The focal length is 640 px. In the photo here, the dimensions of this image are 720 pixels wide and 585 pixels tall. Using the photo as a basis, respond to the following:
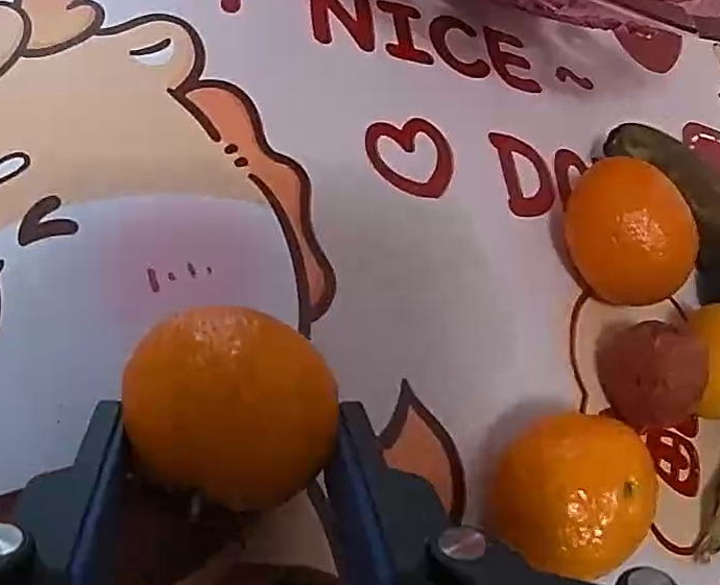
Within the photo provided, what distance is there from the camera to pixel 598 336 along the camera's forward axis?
0.189m

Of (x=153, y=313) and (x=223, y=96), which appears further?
(x=223, y=96)

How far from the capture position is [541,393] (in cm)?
17.1

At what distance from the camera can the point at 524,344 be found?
6.90 inches

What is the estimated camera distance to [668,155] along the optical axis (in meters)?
0.209

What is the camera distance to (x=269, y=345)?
0.104 meters

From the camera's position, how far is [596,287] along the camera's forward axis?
0.599 feet

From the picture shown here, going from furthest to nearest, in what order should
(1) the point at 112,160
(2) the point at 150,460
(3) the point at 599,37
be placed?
(3) the point at 599,37, (1) the point at 112,160, (2) the point at 150,460

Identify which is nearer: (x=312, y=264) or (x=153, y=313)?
(x=153, y=313)

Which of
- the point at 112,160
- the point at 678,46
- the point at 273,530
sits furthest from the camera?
the point at 678,46

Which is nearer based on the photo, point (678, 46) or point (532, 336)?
point (532, 336)

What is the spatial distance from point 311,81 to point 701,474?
0.178 meters

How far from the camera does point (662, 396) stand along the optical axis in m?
0.163

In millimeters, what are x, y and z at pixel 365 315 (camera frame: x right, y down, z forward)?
(1, 6, 159)

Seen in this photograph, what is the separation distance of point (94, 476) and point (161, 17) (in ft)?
0.474

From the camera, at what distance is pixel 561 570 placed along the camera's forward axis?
0.414ft

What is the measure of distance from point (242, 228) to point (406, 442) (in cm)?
6.5

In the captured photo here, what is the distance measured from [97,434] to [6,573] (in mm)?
34

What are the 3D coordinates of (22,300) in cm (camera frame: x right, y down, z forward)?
(-7.3, 0.2, 12.6)

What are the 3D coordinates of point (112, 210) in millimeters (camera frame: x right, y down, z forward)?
(-59, -20, 144)

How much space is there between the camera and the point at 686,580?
0.548ft

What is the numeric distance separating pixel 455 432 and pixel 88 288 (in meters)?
0.094

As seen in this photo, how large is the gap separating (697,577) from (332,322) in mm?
144
